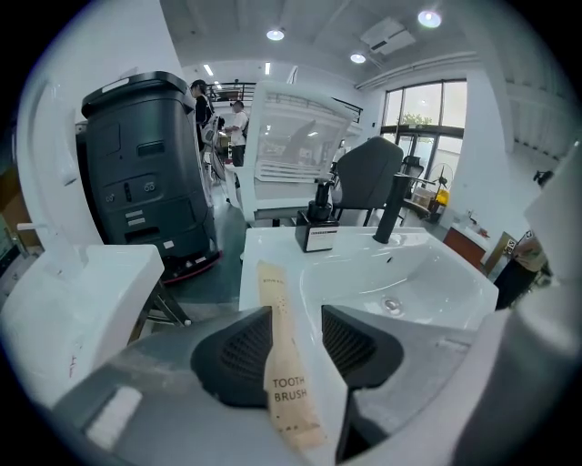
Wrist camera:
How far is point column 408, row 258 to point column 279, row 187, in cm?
The vector from point column 408, row 258 to point column 279, row 187 has a length of 55.4 cm.

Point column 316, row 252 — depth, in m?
The camera is separated from point column 316, row 252 by 0.266 m.

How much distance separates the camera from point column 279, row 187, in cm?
The estimated depth of point column 279, row 187 from the camera is 59.4 cm.

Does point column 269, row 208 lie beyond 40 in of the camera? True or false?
False.

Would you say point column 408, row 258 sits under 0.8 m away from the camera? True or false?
True.

